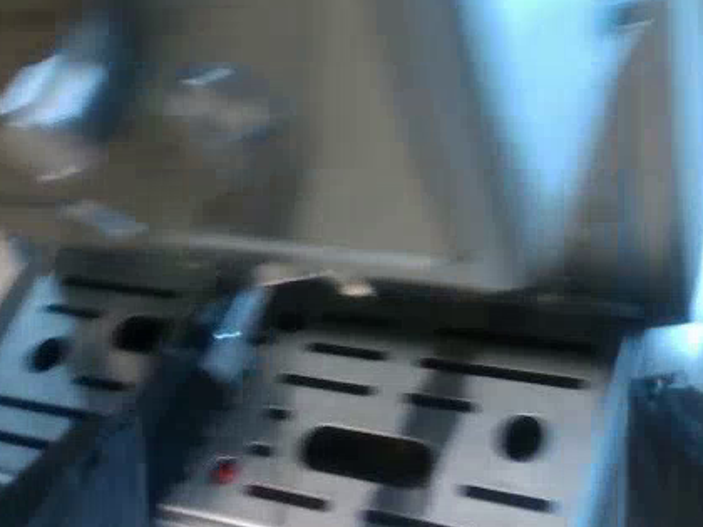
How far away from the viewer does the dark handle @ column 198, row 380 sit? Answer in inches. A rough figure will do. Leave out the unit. 12
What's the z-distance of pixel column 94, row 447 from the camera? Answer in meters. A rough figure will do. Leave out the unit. 0.10
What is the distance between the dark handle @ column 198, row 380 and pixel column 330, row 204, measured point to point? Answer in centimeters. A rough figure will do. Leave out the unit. 12
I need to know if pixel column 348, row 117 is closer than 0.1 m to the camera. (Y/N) N
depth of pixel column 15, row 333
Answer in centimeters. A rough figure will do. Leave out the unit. 48
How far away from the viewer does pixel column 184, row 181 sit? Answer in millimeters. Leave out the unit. 201
